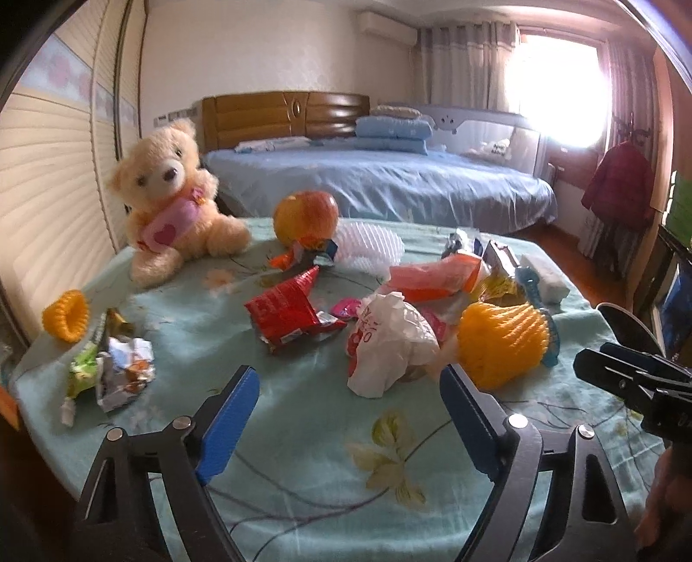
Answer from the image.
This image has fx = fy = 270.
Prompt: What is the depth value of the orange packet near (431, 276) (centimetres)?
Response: 22.3

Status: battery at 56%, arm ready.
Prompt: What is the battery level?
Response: The battery is at 56%.

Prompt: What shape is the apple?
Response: The apple is round.

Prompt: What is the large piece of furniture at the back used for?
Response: Sleeping on

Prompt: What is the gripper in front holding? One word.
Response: Nothing

